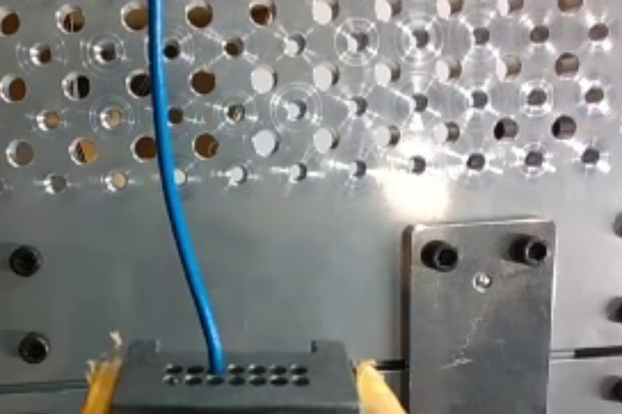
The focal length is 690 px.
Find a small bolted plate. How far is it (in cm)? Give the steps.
Position in the image: (479, 353)
Edges: (403, 357), (547, 357)
Size in pixels = 547 - 403 = 144 px
Real size: about 5.1 cm
Distance = focal length * real size / size in pixels = 690 * 5.1 / 144 = 24.4 cm
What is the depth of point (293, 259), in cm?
23.7
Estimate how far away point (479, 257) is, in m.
0.236
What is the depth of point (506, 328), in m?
0.242
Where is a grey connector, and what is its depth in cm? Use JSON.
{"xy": [236, 387], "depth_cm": 11.6}
